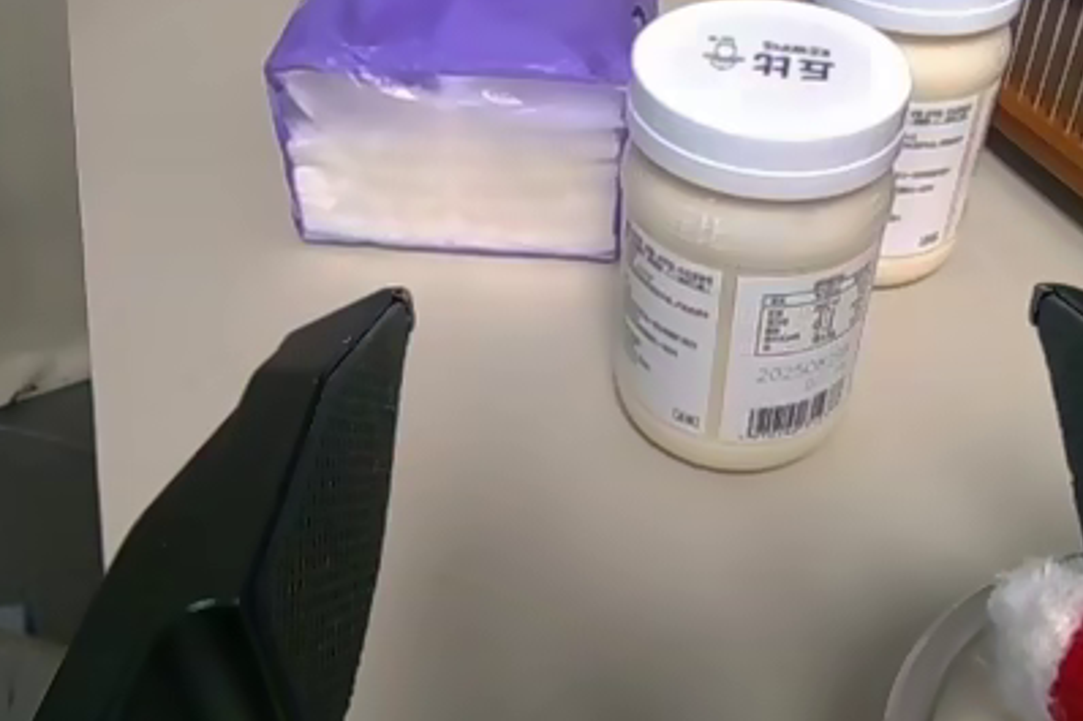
the white bottle near (765, 102) est. width	5.1 cm
the white bottle near (765, 102) distance to camera	20.1 cm
length (the white bottle near (765, 102))	10.2 cm
